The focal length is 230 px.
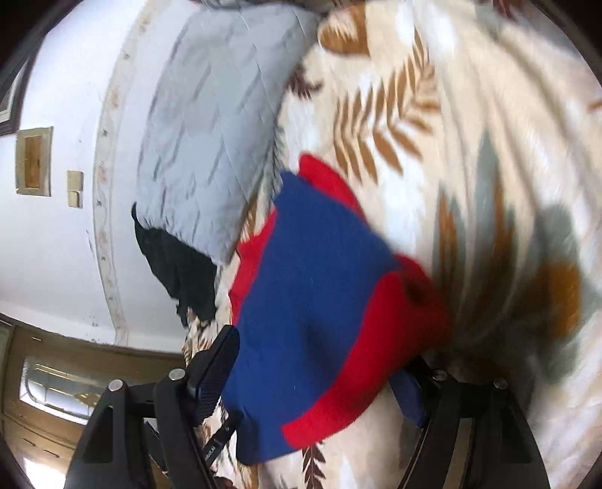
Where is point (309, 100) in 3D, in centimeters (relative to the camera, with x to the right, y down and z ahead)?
(0.6, -22.1, 25.6)

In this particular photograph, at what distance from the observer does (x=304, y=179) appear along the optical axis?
23.0 centimetres

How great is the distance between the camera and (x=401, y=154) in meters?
0.14

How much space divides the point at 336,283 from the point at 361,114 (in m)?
0.16

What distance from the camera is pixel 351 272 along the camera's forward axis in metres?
0.16

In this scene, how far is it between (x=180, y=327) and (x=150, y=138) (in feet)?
3.94

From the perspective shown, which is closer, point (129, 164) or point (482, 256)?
point (482, 256)

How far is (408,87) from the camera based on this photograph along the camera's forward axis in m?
0.13

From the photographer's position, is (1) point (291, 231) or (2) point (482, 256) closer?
(2) point (482, 256)

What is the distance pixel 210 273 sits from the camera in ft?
2.10

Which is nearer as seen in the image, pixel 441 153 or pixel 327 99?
pixel 441 153

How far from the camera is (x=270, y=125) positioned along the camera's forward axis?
33.5cm

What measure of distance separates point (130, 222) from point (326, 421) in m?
1.02

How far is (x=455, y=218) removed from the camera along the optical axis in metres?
0.10

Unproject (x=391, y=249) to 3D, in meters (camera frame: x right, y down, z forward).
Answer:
(0.057, -0.010, 0.147)

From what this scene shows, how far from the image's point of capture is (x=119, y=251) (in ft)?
2.69

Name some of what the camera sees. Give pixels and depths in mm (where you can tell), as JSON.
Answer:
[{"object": "leaf-print blanket", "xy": [470, 151], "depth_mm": 86}, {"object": "black garment", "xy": [177, 267], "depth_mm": 612}, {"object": "red hem", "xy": [372, 361]}]

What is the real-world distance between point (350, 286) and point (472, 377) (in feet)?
0.33
